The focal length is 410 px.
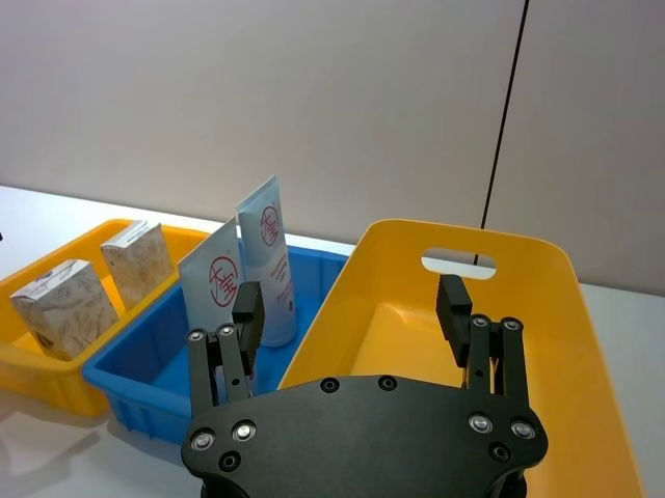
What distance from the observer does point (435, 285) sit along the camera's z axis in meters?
0.46

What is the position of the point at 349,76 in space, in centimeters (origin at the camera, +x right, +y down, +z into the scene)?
(1.8, -20.5, 48.8)

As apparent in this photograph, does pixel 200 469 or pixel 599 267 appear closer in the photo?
pixel 200 469

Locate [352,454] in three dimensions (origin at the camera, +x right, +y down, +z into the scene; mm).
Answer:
(5, 53, 104)

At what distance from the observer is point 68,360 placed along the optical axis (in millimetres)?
363

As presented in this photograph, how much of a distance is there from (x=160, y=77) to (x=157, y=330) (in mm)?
381

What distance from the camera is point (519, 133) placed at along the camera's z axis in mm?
457

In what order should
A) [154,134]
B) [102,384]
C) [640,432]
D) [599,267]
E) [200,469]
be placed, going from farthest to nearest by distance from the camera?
[154,134], [599,267], [640,432], [102,384], [200,469]

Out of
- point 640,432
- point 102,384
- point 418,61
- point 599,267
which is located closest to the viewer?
point 102,384

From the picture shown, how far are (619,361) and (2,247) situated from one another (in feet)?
2.75

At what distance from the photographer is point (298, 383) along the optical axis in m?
0.28

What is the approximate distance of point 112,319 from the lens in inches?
15.71

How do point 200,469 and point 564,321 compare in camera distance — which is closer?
point 200,469

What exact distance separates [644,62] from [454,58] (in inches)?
6.99

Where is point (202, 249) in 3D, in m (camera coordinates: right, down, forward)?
(-0.089, 0.002, 0.275)

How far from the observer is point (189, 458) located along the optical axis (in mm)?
107

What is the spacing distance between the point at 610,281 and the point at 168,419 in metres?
0.53

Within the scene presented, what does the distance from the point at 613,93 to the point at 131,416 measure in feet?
1.79

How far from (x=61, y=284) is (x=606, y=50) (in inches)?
21.54

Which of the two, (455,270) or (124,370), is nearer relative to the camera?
(124,370)

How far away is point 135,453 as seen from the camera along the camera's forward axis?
13.35 inches

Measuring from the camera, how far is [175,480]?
324 mm

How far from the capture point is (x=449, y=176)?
1.679ft
